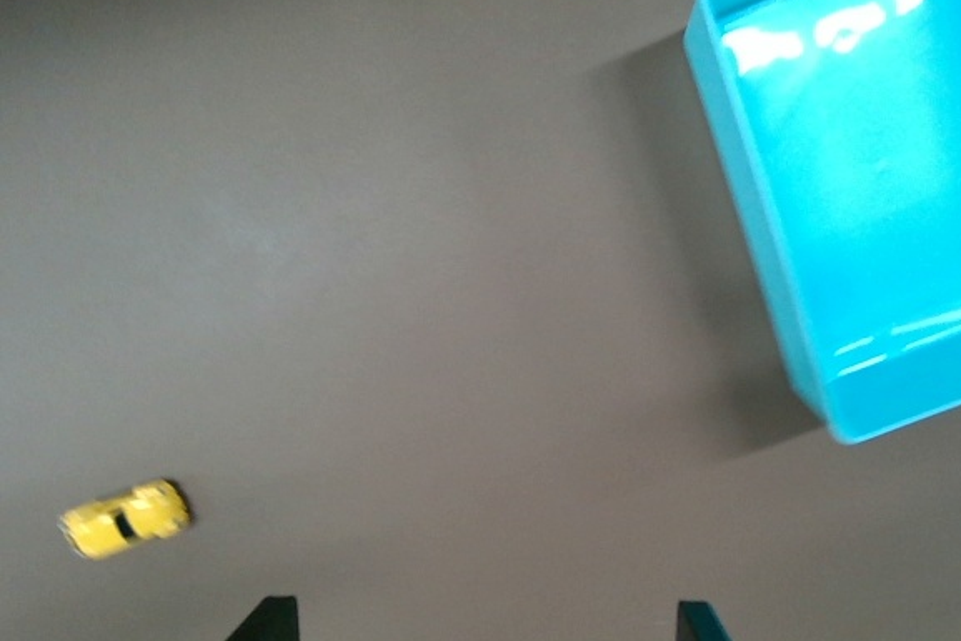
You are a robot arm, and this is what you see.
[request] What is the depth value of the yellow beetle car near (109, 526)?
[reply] Around 0.547 metres.
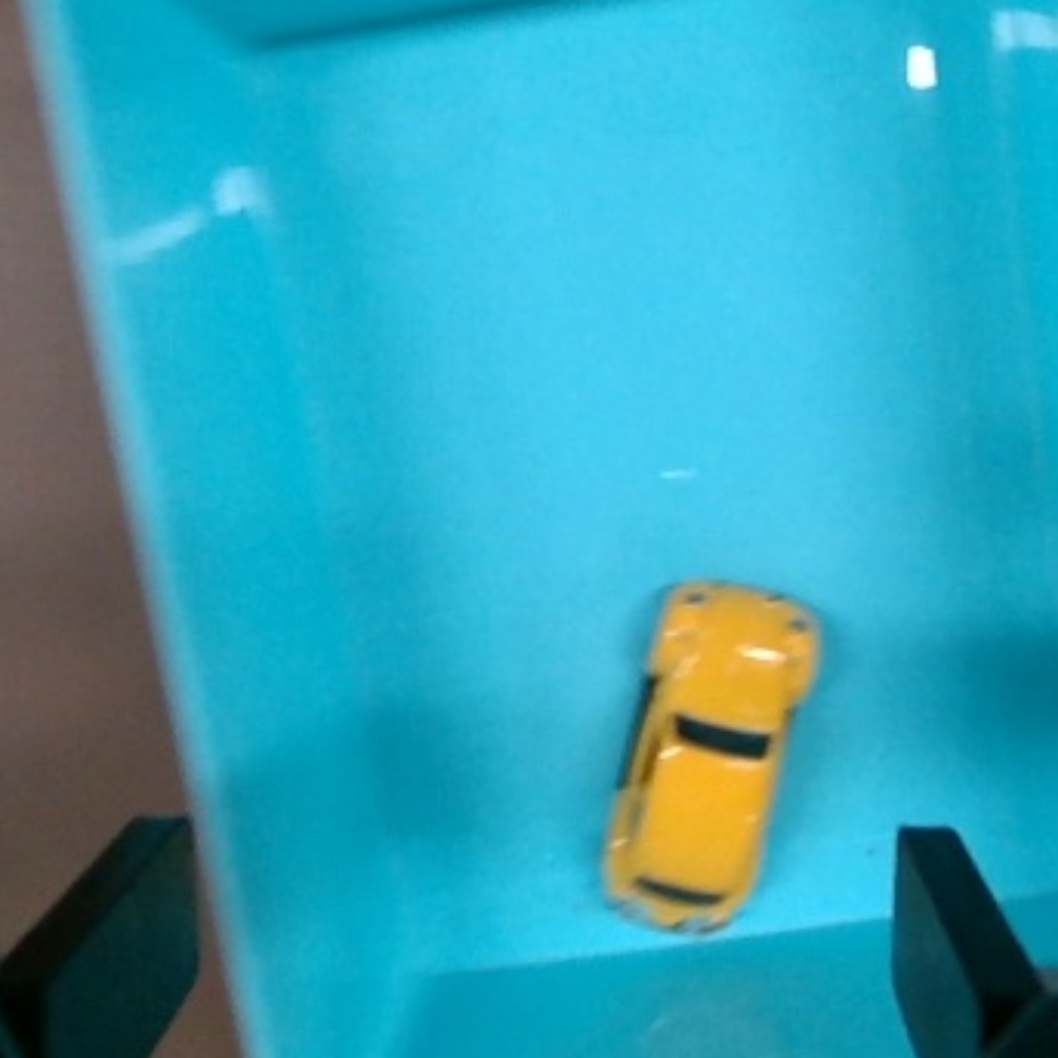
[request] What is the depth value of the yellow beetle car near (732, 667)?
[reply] Around 0.347 metres.
